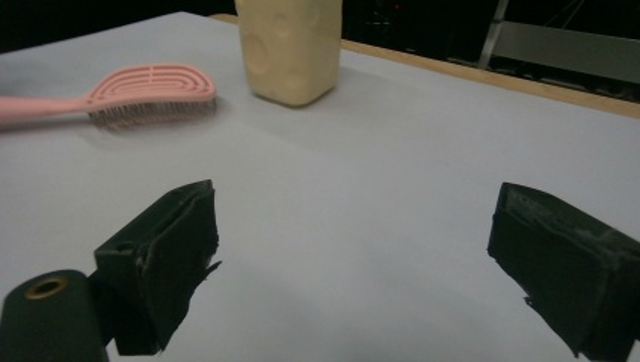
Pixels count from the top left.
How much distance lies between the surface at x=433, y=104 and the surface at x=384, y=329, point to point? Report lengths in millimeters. roughly 255 millimeters
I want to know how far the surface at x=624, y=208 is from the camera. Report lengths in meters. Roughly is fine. Roughly 0.23 meters from the viewpoint.
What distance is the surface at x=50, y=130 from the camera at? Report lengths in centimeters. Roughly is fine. 31 centimeters from the camera.
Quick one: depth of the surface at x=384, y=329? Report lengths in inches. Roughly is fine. Close to 6 inches.
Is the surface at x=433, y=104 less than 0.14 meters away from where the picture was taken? No
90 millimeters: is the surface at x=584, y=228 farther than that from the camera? No
